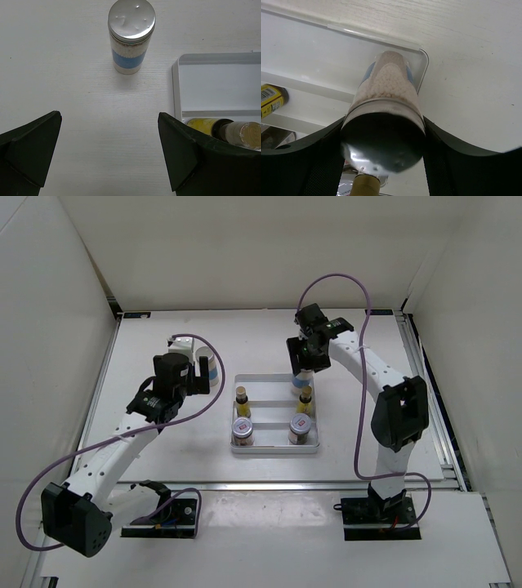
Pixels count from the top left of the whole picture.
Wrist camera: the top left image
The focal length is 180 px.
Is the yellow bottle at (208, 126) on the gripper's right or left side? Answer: Right
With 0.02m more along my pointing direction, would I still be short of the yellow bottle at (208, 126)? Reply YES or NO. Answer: YES
